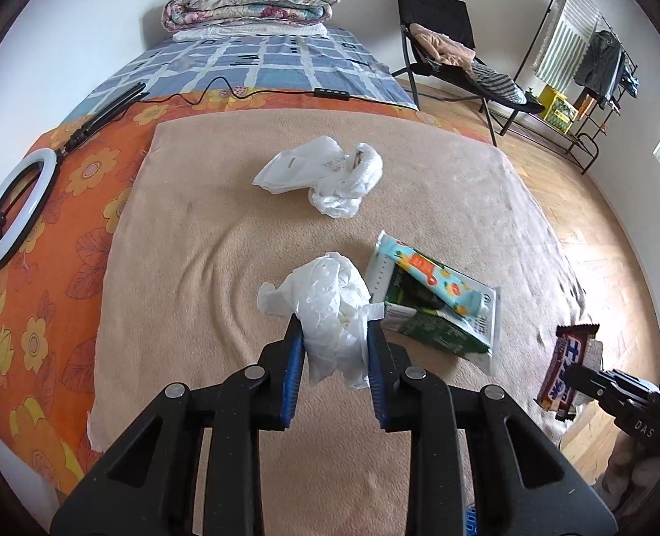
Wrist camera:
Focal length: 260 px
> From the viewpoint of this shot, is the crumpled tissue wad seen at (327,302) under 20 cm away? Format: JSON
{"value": true}
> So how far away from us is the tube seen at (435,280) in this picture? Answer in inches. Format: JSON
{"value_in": 7.8}
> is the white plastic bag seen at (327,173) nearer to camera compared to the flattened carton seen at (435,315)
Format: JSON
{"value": false}
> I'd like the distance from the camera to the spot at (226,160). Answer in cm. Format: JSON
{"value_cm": 27.4}
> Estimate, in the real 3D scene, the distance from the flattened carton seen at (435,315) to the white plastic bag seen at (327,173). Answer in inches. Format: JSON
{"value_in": 6.3}
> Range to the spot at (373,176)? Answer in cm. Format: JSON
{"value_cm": 23.3}
